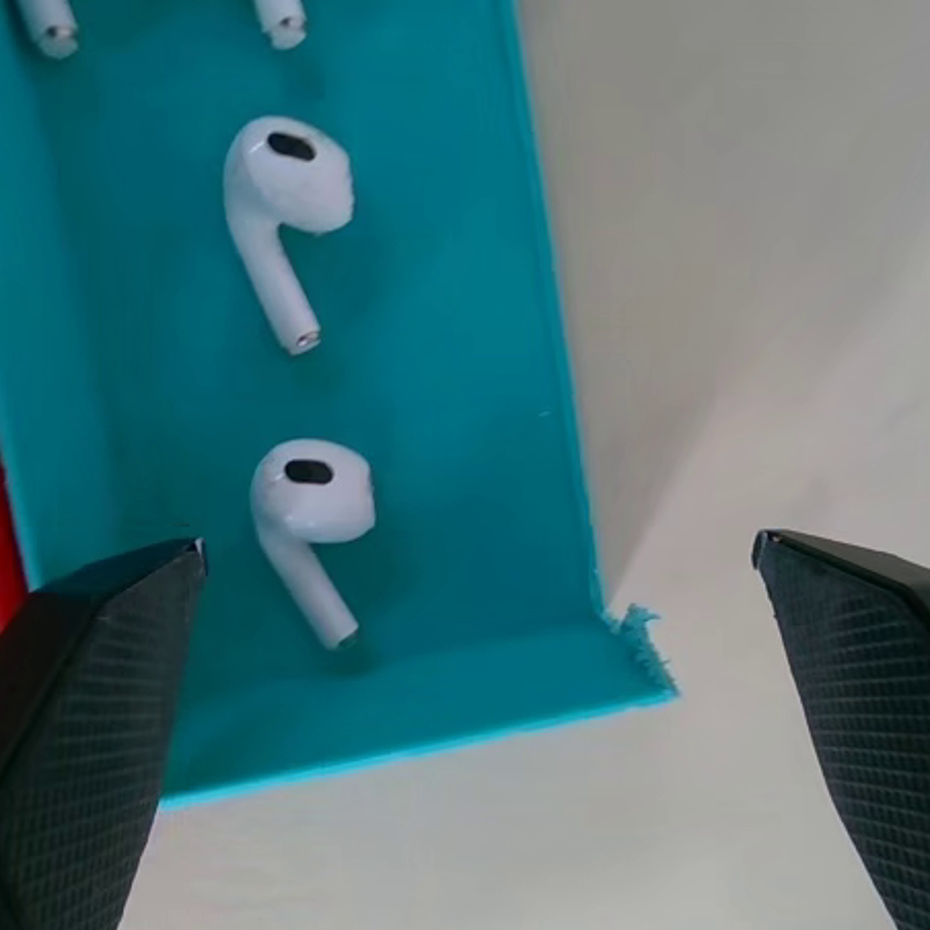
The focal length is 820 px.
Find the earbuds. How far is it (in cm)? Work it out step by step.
Position in the image: (287, 217)
Endpoints: (257, 296), (307, 124)
Size in pixels = sqrt((307 - 257)^2 + (296 - 124)^2) = 179 px
Actual size: about 2.6 cm
Depth = focal length * actual size / size in pixels = 820 * 2.6 / 179 = 11.9 cm
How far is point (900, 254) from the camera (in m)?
0.15
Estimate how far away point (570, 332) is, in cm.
14.3
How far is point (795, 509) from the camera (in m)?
0.15
